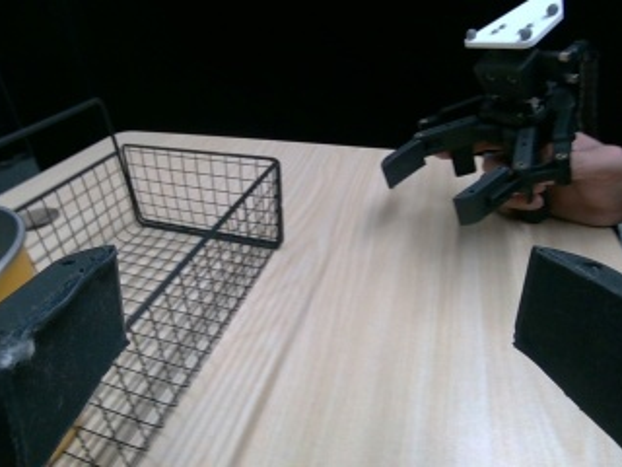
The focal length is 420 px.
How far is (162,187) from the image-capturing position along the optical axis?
0.454 m

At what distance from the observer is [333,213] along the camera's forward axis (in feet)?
1.304

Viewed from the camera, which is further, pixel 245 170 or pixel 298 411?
pixel 245 170

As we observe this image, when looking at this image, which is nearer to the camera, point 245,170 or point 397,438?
point 397,438

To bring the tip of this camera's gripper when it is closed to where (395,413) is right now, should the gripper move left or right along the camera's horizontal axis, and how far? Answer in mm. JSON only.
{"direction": "right", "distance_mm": 42}

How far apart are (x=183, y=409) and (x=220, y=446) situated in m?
0.032

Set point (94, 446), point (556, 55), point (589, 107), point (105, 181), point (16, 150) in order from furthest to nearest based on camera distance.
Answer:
point (16, 150) > point (105, 181) > point (589, 107) > point (556, 55) > point (94, 446)

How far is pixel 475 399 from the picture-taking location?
0.231 metres

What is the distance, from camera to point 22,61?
43.66 inches

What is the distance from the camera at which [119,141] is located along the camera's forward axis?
22.96 inches

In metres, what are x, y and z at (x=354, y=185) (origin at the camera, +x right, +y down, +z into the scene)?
(0.045, -0.050, 0.445)

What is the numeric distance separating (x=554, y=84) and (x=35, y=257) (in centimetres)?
43.0

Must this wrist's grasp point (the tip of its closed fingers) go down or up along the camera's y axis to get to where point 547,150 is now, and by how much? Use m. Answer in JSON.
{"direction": "up", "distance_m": 0.066}

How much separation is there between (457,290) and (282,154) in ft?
0.955

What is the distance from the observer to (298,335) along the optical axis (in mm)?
271

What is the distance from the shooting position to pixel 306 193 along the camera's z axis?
43.4 centimetres

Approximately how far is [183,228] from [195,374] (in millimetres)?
162

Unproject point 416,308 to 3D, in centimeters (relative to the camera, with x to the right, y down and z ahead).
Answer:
(7.1, 5.1, 29.0)

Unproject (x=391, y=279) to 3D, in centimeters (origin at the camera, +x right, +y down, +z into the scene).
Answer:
(5.9, 3.4, 31.7)

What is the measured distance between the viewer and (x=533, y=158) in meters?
0.284

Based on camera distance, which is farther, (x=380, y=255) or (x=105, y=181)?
(x=105, y=181)

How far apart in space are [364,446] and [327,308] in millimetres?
99

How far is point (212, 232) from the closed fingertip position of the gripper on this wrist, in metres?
0.126

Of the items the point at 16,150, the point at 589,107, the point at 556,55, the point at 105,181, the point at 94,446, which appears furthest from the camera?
the point at 16,150

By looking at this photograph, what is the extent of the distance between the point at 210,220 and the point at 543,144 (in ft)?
0.907

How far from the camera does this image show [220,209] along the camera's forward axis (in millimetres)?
412

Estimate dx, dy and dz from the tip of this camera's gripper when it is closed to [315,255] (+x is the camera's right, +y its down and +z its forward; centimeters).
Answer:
(0.2, 1.1, 22.9)
